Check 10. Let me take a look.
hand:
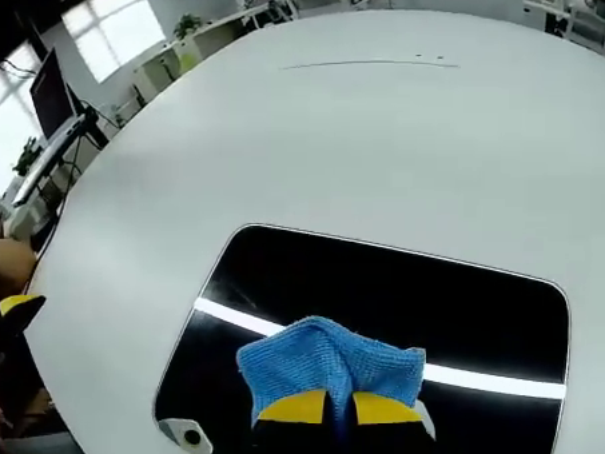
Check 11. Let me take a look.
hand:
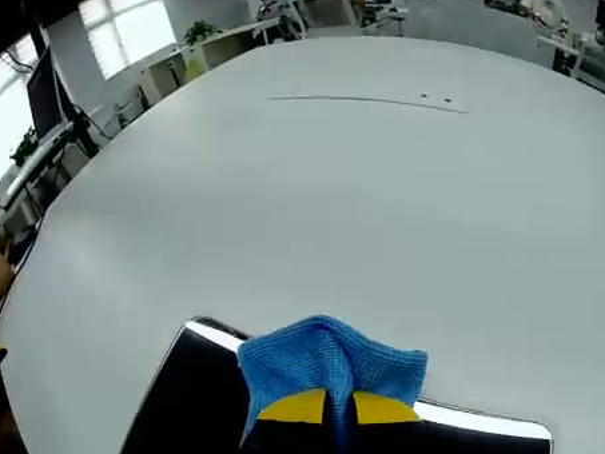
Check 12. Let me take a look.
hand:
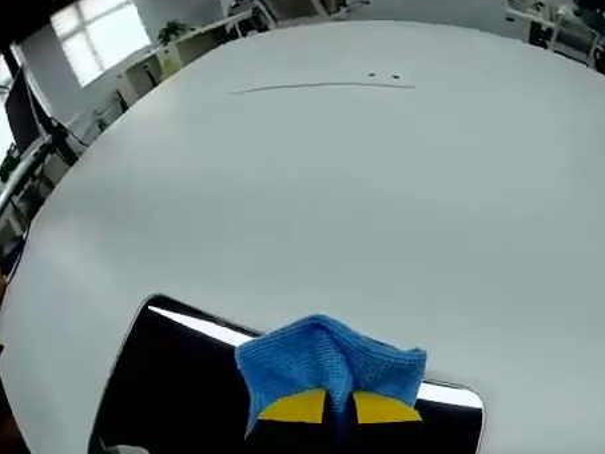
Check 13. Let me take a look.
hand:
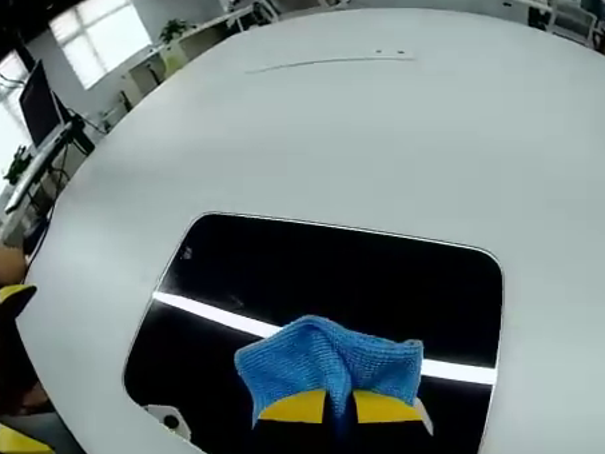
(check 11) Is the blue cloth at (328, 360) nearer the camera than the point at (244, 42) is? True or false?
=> true
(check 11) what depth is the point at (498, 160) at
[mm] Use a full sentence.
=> The distance from the camera to the point at (498, 160) is 229 mm.
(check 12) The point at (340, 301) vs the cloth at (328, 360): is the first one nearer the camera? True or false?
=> false
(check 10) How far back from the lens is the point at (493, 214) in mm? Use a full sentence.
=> The estimated depth of the point at (493, 214) from the camera is 162 mm.
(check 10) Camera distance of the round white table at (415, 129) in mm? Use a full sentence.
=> From where the picture was taken, the round white table at (415, 129) is about 238 mm away.
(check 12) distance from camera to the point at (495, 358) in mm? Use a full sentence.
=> The image puts the point at (495, 358) at a depth of 113 mm.
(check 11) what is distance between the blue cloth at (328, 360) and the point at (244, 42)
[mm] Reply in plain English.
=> Straight-line distance, the blue cloth at (328, 360) to the point at (244, 42): 4188 mm.
